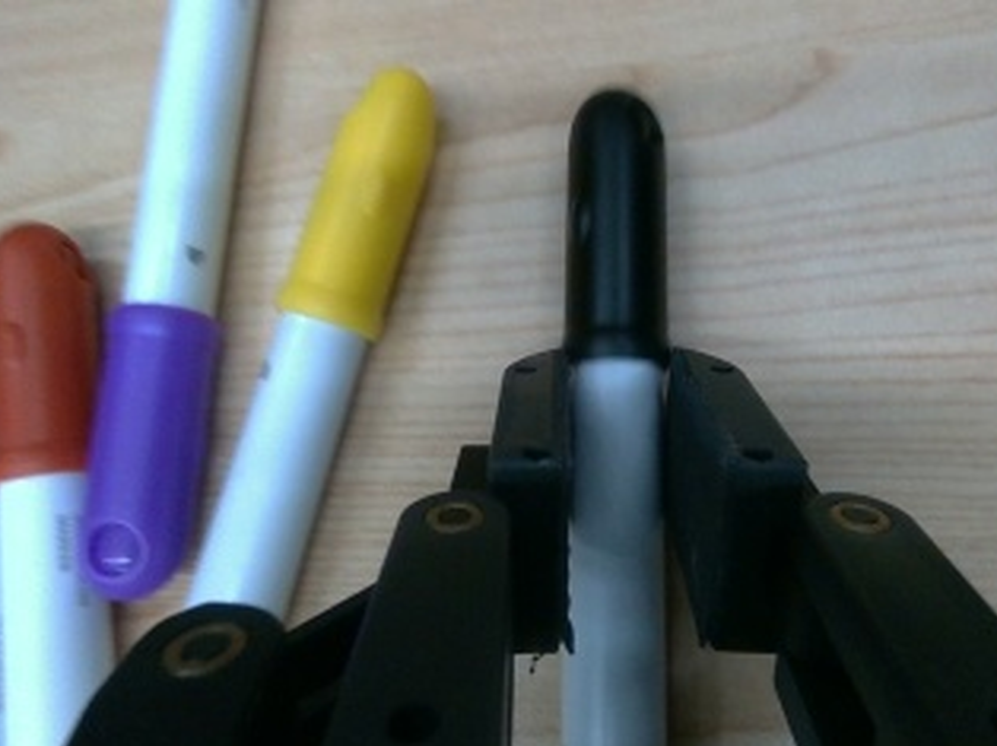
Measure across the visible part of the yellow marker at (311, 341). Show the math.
Actual span: about 1.3 cm
Endpoints: (279, 331), (361, 357)
Span in pixels = sqrt((361 - 279)^2 + (357 - 331)^2) = 86 px
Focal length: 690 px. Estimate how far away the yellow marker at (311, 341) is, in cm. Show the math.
Depth = focal length * actual span / span in pixels = 690 * 1.3 / 86 = 10.4 cm
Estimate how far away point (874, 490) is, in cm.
10.7
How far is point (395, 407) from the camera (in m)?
0.121
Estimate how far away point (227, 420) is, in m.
0.125
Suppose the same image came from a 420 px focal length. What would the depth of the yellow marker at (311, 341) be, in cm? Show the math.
Depth = focal length * actual span / span in pixels = 420 * 1.3 / 86 = 6.3 cm
